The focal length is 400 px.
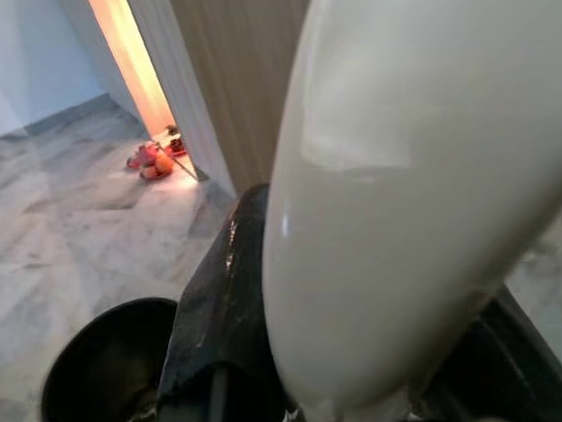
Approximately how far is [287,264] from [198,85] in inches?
41.29

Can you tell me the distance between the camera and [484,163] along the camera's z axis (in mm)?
55

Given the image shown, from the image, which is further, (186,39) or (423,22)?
(186,39)

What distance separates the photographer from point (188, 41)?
97.5cm

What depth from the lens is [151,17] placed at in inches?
43.47

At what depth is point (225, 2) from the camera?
0.977 meters

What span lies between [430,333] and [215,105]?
1.078 m

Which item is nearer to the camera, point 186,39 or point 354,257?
point 354,257

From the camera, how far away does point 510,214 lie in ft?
0.190

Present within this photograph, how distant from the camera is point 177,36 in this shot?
1.000 m

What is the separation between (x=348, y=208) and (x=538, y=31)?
33mm

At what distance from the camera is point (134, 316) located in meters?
0.783

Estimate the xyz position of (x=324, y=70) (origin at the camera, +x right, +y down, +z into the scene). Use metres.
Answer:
(0.007, -0.023, 0.064)

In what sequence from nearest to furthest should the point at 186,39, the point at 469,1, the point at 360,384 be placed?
the point at 469,1
the point at 360,384
the point at 186,39

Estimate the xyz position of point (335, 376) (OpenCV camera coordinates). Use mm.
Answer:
(10, 30, 71)

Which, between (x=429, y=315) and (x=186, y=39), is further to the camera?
(x=186, y=39)

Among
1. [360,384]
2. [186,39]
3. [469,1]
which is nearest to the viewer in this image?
[469,1]

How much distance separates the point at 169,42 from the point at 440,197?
1.164m

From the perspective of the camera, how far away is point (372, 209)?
0.061 m

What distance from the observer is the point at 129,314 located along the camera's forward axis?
2.557ft

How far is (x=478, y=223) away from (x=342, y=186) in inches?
0.81

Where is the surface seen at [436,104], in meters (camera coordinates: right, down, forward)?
(0.022, -0.015, 0.055)
